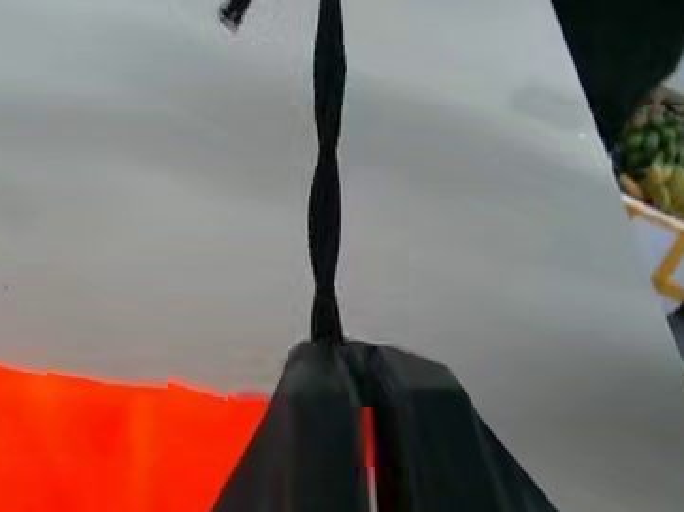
The estimated depth of the spot at (419,467) from the camera is 6.8 cm.
Depth comparison of the spot at (622,226) and the spot at (181,206): the farther is the spot at (622,226).
By my estimate, the spot at (607,202) is 37.5 cm from the camera.
The estimated distance from the spot at (419,467) to the spot at (607,202) is 33.3 cm.
Of the two, the spot at (577,217) and the spot at (340,366), the one nearest the camera is the spot at (340,366).
Looking through the camera, the spot at (409,507) is about 6.5 cm away.
From the spot at (181,206) to the spot at (409,507) it is 19.2 cm.
